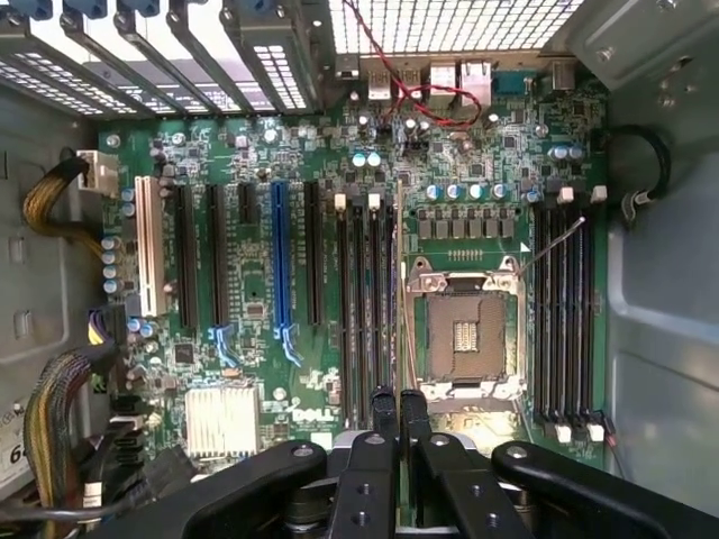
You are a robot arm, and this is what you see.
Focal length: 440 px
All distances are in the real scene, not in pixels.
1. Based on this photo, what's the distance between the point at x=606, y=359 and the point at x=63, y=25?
33.3 centimeters.
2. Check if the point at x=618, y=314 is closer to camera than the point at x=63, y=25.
No.
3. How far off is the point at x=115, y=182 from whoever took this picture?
27.5 centimeters.
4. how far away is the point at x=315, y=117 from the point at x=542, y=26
13.5 centimeters.
